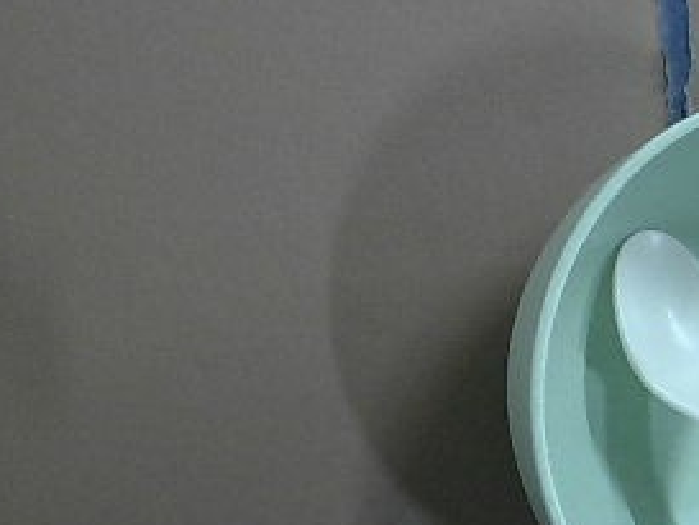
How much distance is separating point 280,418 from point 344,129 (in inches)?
2.85

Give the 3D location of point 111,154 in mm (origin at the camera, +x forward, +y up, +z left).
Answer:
(279, 25, 56)

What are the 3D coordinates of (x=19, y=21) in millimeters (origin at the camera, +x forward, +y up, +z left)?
(273, 56, 77)

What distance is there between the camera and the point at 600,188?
251 mm

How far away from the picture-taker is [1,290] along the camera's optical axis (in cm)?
27.2

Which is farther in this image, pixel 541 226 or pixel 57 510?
pixel 541 226

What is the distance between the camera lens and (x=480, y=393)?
0.302 meters

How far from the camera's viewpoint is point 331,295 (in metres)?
0.292

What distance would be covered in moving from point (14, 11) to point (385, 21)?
0.090 m

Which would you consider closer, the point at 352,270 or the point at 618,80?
the point at 352,270

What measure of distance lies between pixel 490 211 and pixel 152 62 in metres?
0.092

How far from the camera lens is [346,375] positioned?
29.3 centimetres

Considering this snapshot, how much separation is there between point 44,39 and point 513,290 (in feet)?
0.429

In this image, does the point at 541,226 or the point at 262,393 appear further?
the point at 541,226

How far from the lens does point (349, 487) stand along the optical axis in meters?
0.293

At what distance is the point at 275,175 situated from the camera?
0.948ft

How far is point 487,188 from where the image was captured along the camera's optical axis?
30.3cm

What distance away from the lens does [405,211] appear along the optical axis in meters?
0.297

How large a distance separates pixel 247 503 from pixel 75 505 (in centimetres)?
4.0

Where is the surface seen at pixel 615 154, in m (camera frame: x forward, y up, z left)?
(0.314, 0.028, -0.070)

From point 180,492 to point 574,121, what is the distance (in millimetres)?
137
